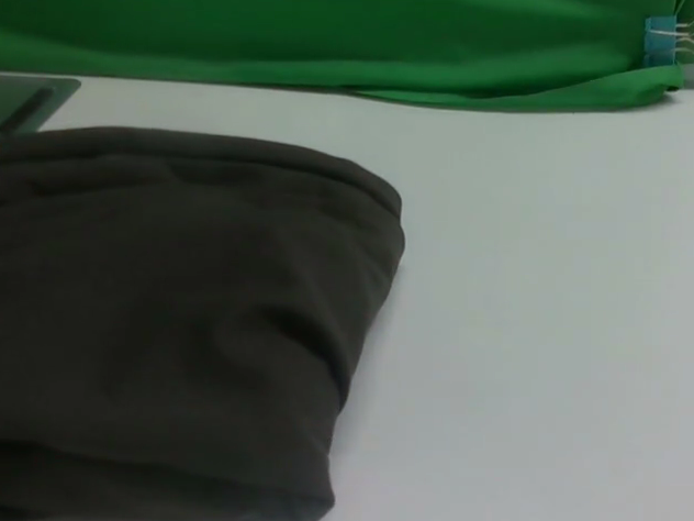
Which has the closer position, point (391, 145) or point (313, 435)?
point (313, 435)

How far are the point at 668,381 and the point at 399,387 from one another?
0.339ft

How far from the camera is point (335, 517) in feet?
1.038

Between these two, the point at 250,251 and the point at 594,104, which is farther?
the point at 594,104

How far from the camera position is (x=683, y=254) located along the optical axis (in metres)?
0.457

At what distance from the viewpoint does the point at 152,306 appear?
0.345 m

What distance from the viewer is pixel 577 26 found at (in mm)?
643

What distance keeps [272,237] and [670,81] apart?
35.5cm

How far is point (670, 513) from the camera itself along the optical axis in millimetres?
314

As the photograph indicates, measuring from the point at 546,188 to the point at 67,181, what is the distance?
237 mm

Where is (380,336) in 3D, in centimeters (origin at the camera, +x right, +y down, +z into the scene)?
(1.3, 3.1, 39.9)

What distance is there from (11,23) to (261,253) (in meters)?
0.366

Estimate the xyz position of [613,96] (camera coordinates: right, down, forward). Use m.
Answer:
(0.168, -0.104, 0.621)

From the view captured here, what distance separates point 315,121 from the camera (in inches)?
22.97

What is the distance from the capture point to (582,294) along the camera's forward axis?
42.8 cm

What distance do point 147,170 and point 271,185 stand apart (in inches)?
2.08

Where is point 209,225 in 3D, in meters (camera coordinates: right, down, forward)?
(-0.053, -0.013, 0.386)

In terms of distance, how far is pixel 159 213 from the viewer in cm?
39.4

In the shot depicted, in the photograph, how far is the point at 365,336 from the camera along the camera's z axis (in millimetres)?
367

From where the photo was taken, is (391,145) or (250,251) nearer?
(250,251)

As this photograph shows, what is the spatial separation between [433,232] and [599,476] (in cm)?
17.1
